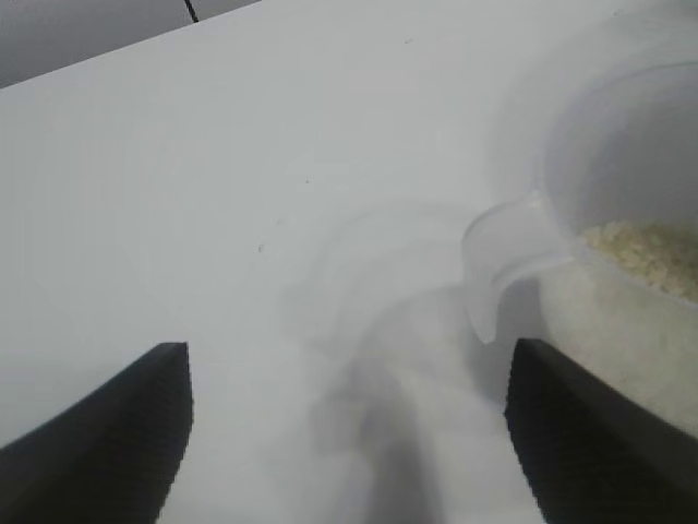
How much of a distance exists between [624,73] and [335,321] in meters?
0.18

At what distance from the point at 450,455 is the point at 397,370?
0.107 ft

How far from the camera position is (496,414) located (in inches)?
6.66

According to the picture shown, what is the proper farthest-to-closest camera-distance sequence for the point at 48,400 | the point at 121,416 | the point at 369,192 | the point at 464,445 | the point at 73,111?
the point at 73,111, the point at 369,192, the point at 48,400, the point at 464,445, the point at 121,416

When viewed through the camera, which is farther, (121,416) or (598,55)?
(598,55)

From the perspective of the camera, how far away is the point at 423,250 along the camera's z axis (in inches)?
8.62

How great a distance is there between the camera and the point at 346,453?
0.17m

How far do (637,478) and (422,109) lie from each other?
230 mm

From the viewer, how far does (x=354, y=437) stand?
0.569 ft

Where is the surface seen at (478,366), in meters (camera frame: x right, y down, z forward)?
(0.039, 0.038, 0.181)

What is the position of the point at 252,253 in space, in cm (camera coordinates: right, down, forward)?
(-4.4, 0.2, 23.7)

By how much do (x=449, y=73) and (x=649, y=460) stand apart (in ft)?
0.83

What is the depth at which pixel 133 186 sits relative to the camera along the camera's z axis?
28.8 centimetres

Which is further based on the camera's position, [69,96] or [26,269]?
[69,96]

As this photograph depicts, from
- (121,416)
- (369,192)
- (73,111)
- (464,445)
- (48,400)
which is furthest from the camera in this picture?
(73,111)

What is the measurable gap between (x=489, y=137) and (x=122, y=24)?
0.34 meters

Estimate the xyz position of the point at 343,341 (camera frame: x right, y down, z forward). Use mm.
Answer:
(-5, 33, 198)

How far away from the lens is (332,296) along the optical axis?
212mm

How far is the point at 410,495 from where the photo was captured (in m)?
0.16

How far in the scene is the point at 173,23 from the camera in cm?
46.7

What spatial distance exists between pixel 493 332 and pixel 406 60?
186 mm

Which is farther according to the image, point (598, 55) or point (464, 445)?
point (598, 55)

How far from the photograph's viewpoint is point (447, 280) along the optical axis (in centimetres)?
20.7
